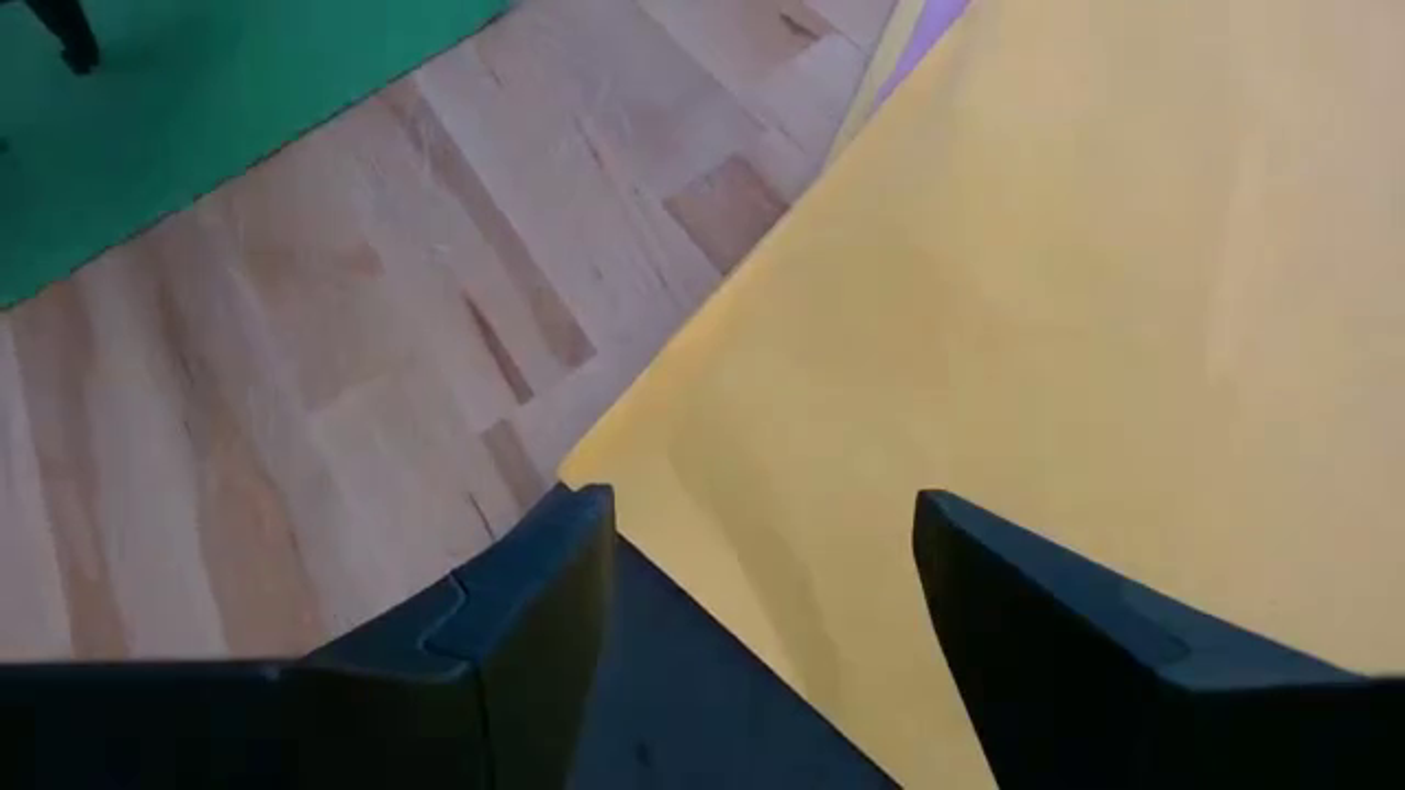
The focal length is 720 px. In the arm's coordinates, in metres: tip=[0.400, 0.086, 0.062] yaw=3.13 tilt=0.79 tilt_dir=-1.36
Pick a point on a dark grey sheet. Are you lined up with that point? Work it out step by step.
Dark grey sheet: at (703, 703)
Where the gripper would land if lowered vertically: (809, 587)
Gap right in the image ≈ -0.027 m
Gap up in the image ≈ -0.026 m
Image right, in the arm's axes = (cos(yaw), sin(yaw)) = (cos(3.13), sin(3.13)) = (-1.000, 0.012)
Image up, in the arm's axes = (-sin(yaw), cos(yaw)) = (-0.012, -1.000)
Move = gap right · image right + gap up · image up = -0.027 · (-1.000, 0.012) + (-0.026) · (-0.012, -1.000) = (0.027, 0.026) m
Target = tip + move = (0.400, 0.086) + (0.027, 0.026) = (0.427, 0.112) m
Distance to move = √(0.027² + 0.026²) = 0.037 m
Lined up (within 0.02 m)? 0.037 ≥ 0.02, so no
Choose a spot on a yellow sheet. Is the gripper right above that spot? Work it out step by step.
Yellow sheet: at (1098, 330)
Where the gripper would land if lowered vertically: (809, 587)
Gap right in the image ≈ 0.078 m
Gap up in the image ≈ 0.063 m
Image right, in the arm's axes = (cos(yaw), sin(yaw)) = (cos(3.13), sin(3.13)) = (-1.000, 0.012)
Image up, in the arm's axes = (-sin(yaw), cos(yaw)) = (-0.012, -1.000)
Move = gap right · image right + gap up · image up = 0.078 · (-1.000, 0.012) + 0.063 · (-0.012, -1.000) = (-0.079, -0.062) m
Target = tip + move = (0.400, 0.086) + (-0.079, -0.062) = (0.321, 0.024) m
Distance to move = √((-0.079)² + (-0.062)²) = 0.100 m
Lined up (within 0.02 m)? 0.100 ≥ 0.02, so no
